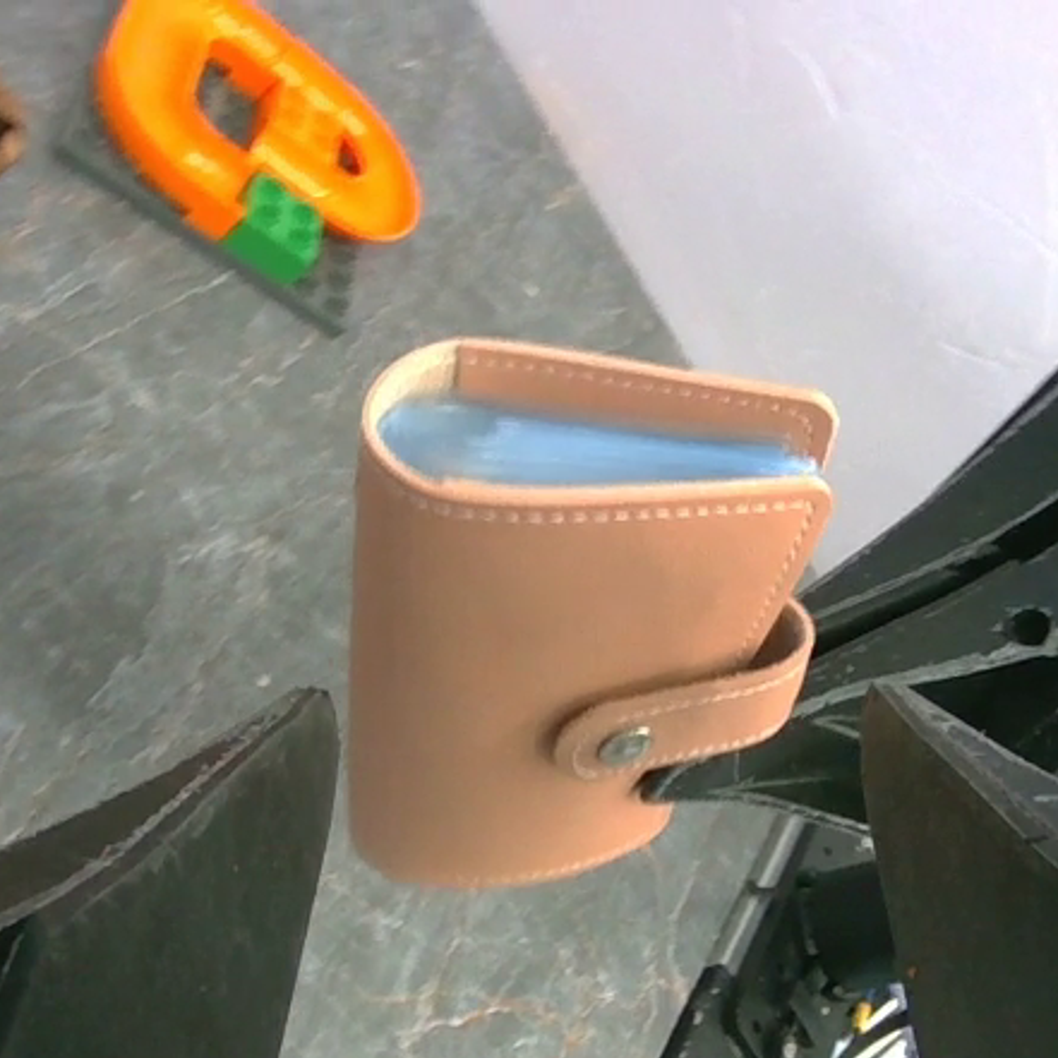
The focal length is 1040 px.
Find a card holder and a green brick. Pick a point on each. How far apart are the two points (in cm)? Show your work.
Card holder: at (581, 624), depth ≈ 15.7 cm
Green brick: at (277, 238), depth ≈ 41.0 cm
Difference across the image ≈ 19.1 cm
Depth difference = 41.0 − 15.7 = 25.3 cm
Straight-line distance = √(difference across the image² + depth difference²) = √(19.1² + 25.3²) = 31.7 cm
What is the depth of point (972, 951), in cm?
9.9
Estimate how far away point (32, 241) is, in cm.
35.5
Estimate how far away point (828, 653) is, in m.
0.204
